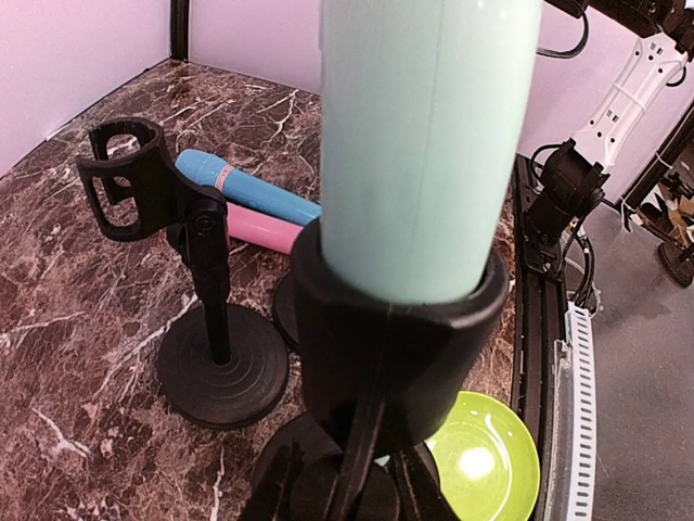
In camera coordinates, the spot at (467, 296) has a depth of 6.0 centimetres.
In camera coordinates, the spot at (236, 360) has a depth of 29.0 centimetres.
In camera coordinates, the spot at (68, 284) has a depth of 31.0 centimetres.
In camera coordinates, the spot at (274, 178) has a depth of 45.9 centimetres.
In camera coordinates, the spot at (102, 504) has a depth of 20.5 centimetres.
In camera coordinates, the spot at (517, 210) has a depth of 53.3 centimetres.
